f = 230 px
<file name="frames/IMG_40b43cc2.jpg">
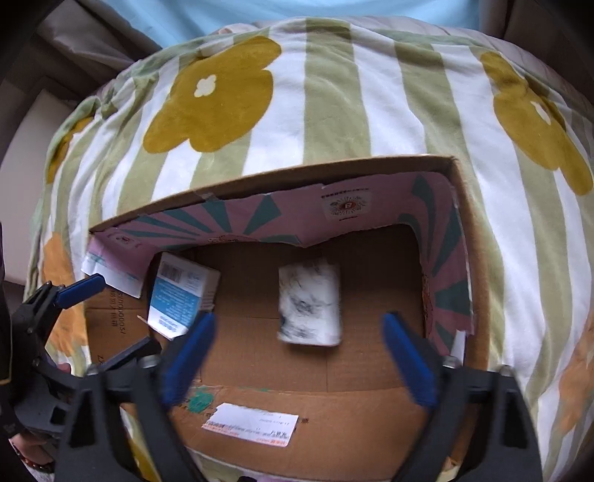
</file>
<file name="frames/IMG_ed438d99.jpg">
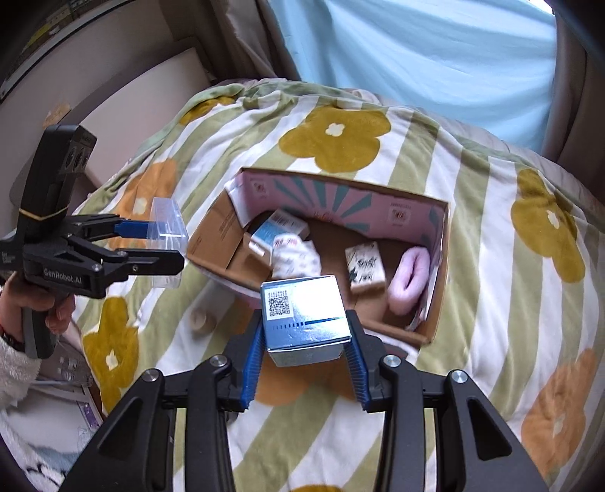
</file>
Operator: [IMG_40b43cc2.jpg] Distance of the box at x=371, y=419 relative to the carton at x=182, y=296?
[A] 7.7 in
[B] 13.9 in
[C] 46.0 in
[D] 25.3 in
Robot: [A]
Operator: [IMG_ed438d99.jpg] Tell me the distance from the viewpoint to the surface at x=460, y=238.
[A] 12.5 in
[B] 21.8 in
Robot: [A]
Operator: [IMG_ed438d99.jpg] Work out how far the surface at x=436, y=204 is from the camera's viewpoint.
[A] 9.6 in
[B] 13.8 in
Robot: [A]
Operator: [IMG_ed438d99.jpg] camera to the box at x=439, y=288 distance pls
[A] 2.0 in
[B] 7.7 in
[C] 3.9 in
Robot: [B]
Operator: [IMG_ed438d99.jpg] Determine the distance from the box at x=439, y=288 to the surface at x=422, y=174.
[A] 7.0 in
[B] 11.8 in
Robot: [B]
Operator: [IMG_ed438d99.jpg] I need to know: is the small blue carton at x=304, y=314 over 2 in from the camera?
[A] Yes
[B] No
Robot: [A]
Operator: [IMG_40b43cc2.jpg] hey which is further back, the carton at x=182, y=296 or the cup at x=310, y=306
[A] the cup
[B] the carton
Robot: [B]
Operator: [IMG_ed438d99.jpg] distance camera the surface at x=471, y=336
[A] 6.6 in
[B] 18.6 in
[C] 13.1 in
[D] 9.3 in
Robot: [D]
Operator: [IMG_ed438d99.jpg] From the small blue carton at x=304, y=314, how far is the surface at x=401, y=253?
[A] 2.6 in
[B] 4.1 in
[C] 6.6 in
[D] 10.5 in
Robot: [D]
